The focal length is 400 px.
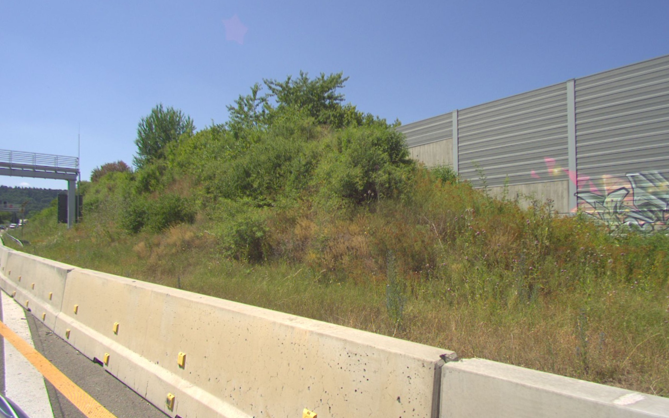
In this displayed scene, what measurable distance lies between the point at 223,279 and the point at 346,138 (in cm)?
609

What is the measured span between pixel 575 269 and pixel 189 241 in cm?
1136

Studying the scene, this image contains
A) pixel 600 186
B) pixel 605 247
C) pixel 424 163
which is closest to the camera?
pixel 605 247

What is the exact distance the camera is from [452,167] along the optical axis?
49.9ft

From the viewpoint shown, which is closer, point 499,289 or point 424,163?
point 499,289

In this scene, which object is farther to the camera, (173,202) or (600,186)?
(173,202)

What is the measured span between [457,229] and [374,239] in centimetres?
202

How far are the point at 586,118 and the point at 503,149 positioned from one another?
8.44 ft

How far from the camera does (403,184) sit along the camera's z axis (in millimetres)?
10718

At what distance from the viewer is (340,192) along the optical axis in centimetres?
1037

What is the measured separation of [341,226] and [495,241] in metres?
3.79

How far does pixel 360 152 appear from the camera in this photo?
11640 mm

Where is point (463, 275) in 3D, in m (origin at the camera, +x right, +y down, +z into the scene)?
(2.46, 1.22, 7.57)

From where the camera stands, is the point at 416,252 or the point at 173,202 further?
the point at 173,202

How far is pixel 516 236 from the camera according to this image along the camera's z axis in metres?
8.09

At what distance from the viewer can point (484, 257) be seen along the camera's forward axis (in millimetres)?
7921

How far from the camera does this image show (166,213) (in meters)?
16.9

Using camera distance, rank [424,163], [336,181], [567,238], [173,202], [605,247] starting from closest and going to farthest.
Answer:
1. [605,247]
2. [567,238]
3. [336,181]
4. [424,163]
5. [173,202]

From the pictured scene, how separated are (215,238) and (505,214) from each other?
883cm

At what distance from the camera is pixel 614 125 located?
11.4 m

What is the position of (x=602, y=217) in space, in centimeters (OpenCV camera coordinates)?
(747, 25, 1116)

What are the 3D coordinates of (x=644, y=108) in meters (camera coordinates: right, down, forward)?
(8.35, -2.62, 10.87)

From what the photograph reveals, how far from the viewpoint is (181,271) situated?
12378mm
